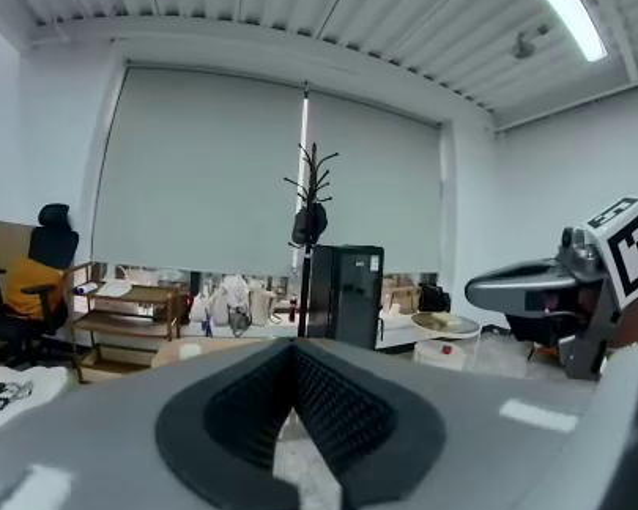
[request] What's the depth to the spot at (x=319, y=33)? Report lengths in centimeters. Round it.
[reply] Approx. 168 centimeters
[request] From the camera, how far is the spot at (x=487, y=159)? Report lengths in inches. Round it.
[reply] Approx. 111 inches
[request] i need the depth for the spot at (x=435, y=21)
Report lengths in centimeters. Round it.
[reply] Approx. 140 centimeters
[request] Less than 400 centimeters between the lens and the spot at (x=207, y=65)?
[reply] Yes
